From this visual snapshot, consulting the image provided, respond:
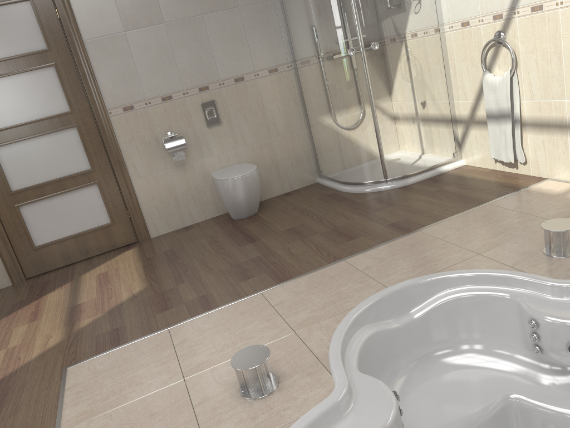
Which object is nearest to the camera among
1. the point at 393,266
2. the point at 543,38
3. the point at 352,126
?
the point at 393,266

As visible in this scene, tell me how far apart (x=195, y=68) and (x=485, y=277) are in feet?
8.97

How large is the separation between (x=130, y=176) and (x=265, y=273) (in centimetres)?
167

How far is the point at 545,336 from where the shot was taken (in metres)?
1.93

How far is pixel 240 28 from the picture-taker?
156 inches

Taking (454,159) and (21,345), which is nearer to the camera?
(21,345)

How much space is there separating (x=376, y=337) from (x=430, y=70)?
229cm

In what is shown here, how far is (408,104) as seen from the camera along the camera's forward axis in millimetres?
3629

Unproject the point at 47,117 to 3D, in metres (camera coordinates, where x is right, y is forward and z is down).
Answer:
(-1.74, 3.61, -0.70)

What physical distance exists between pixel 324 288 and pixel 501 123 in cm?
178

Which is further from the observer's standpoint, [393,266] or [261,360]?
[393,266]

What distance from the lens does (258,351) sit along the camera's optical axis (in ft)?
6.00

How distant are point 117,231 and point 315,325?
92.4 inches

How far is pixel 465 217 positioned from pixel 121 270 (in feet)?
7.59

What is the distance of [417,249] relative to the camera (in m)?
2.63

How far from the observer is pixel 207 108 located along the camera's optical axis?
398 centimetres

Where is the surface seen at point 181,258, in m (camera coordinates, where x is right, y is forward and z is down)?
(-0.71, 3.40, 0.31)

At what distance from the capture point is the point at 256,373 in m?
1.77

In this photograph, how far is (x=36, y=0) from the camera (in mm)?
3448

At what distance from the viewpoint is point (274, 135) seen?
4.23 meters

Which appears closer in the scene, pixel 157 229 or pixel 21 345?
pixel 21 345

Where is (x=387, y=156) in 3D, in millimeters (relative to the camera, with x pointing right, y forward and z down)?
(773, 3714, -429)

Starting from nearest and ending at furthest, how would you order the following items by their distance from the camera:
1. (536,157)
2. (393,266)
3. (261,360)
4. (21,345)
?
1. (261,360)
2. (393,266)
3. (21,345)
4. (536,157)
